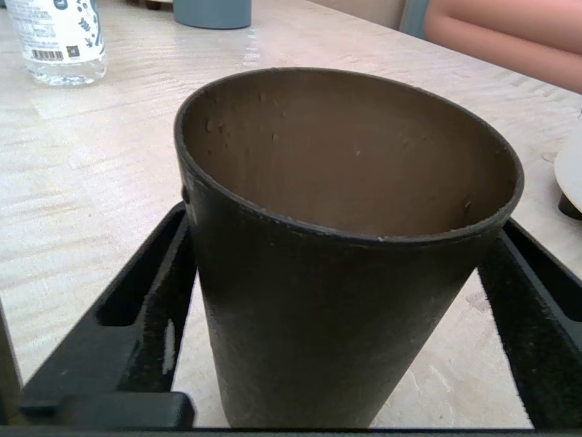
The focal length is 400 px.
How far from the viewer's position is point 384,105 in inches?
4.87

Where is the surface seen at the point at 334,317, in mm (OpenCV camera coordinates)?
(9, 19, 77)

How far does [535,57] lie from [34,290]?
48.64 inches

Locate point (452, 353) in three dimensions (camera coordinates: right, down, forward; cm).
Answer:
(7.6, 6.4, 18.3)

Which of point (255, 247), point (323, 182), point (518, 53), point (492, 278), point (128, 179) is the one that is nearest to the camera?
point (255, 247)

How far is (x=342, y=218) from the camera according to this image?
142 millimetres

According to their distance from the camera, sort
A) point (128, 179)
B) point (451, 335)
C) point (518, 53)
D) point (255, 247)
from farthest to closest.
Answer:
1. point (518, 53)
2. point (128, 179)
3. point (451, 335)
4. point (255, 247)

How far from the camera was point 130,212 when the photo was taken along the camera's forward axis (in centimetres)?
24.7

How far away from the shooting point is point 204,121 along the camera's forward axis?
0.106 m

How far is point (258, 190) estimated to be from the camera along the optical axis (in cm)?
13.2

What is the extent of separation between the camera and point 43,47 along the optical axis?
0.369 m

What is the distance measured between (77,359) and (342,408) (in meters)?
0.067

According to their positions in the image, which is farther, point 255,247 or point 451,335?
point 451,335

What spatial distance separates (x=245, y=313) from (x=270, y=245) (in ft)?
0.079

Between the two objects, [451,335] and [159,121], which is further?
[159,121]

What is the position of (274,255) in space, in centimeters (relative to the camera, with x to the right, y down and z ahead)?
(-0.3, 0.7, 7.1)

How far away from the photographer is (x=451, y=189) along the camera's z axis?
11.3 centimetres

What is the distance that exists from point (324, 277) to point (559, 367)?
0.046 metres

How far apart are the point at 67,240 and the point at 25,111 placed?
0.194 meters

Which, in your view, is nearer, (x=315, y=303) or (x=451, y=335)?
(x=315, y=303)

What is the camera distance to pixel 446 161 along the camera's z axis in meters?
0.114

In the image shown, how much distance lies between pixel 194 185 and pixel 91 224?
0.617ft

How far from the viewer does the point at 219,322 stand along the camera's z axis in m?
0.099
